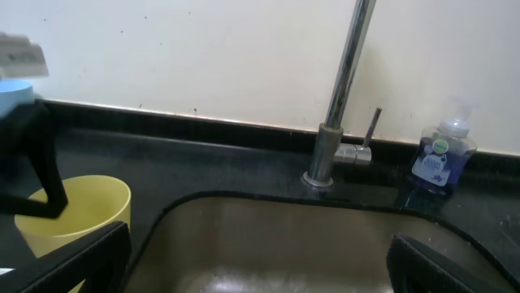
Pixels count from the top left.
| lateral correction for the tap at (345,89) | right |
| the tap at (345,89) offset from fingertips along pointing direction | 31 centimetres |
